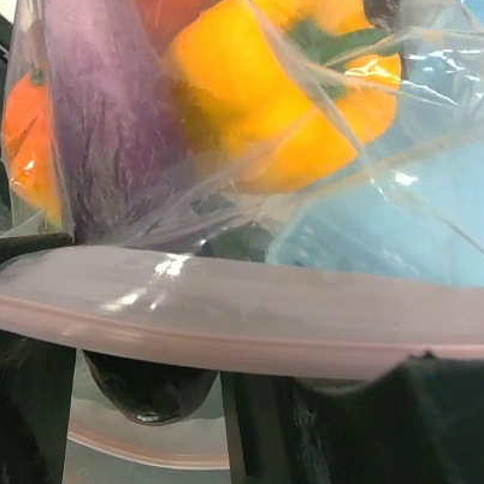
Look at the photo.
Say whether the arm needs to shift left or right to align with the yellow pepper. Tell me briefly.
For alignment with the yellow pepper, the direction of travel is right.
Determine if the end effector, advanced 0.38 in along its pointing direction, would still be short of the purple eggplant. (Y/N)
Y
Is the pointing axis of your fingers within 0.58 in of the purple eggplant? (Y/N)
N
